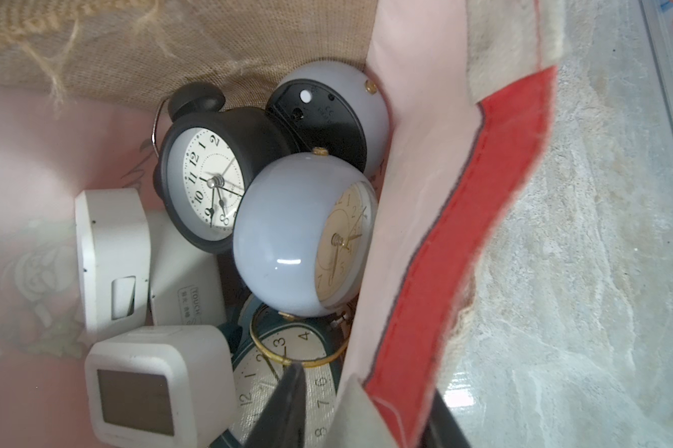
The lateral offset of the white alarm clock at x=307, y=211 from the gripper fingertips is 0.031 m left.
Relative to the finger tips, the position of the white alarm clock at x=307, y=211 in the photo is higher.
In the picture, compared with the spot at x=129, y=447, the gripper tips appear higher.
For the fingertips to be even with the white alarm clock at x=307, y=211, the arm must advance 0.086 m.
